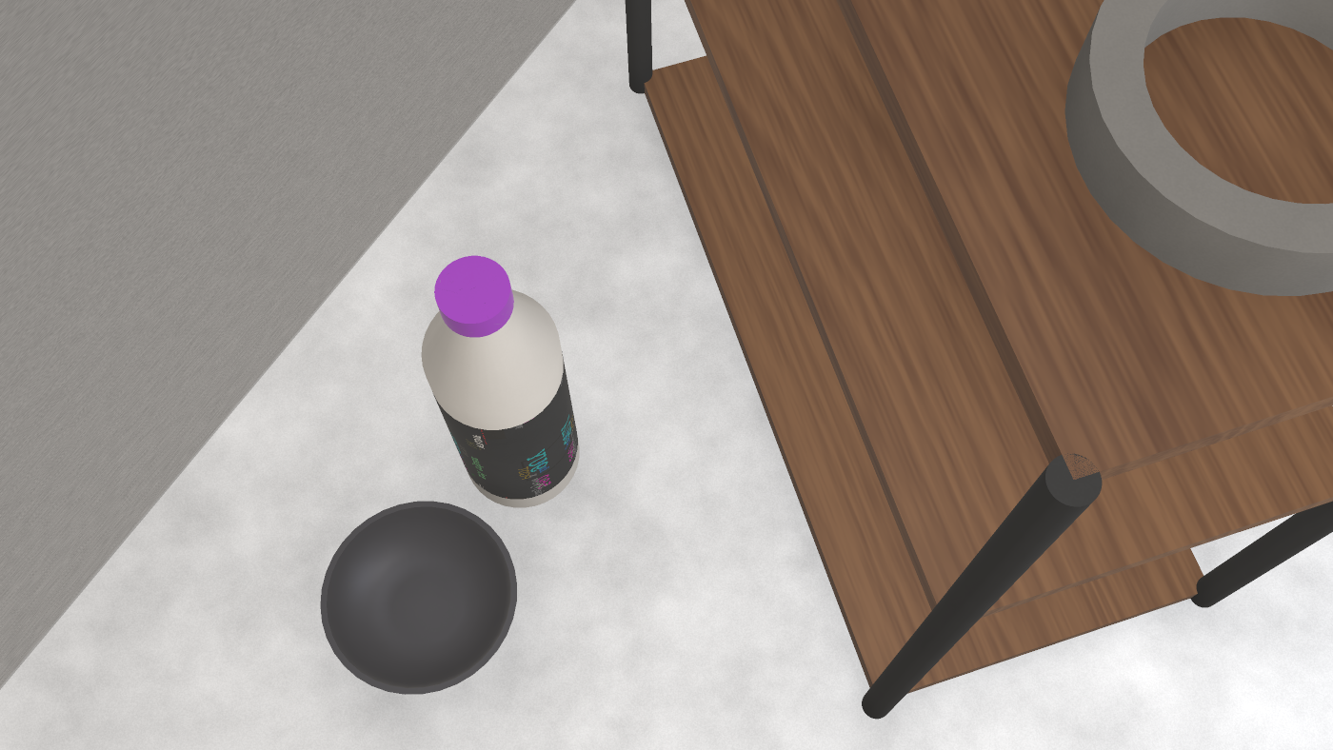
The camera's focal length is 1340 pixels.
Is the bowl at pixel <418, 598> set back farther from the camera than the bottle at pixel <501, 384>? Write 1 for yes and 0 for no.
1
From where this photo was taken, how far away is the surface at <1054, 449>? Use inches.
13.4
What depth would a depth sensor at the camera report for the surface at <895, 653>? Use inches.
25.9
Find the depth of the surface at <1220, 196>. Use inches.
13.3
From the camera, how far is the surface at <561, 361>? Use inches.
23.3
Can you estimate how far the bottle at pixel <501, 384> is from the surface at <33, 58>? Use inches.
52.0
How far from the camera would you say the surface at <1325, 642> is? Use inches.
26.3
